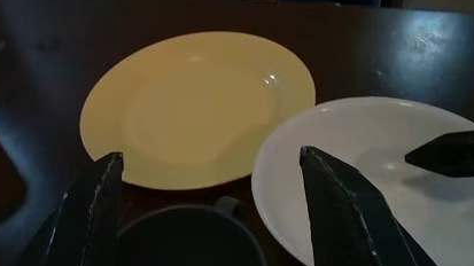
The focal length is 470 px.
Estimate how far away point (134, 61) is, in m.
0.489
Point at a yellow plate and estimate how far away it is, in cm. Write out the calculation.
Location: (188, 107)
Endpoints: (82, 139), (312, 82)
Apparent span = √((312 − 82)² + (139 − 82)²) = 237 px
Real span ≈ 21.2 cm
Distance = focal length × real span / apparent span = 470 × 21.2 / 237 = 42.0 cm
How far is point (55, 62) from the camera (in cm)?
55.4
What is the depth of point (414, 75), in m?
0.420
